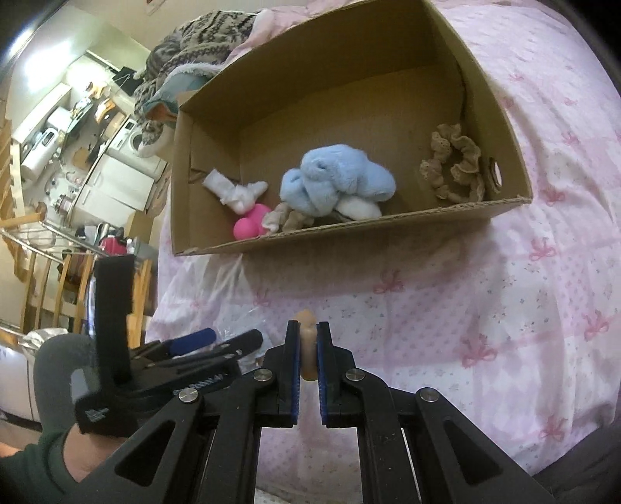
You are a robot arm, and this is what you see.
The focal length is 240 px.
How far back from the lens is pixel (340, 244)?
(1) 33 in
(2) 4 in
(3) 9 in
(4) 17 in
3
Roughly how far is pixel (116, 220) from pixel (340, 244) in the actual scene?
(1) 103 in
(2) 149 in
1
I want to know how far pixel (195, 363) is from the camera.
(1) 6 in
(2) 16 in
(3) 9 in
1
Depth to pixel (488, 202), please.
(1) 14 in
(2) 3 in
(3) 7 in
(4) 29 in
2
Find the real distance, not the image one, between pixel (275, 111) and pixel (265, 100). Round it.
1 in
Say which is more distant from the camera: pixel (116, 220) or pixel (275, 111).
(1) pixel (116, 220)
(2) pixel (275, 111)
1
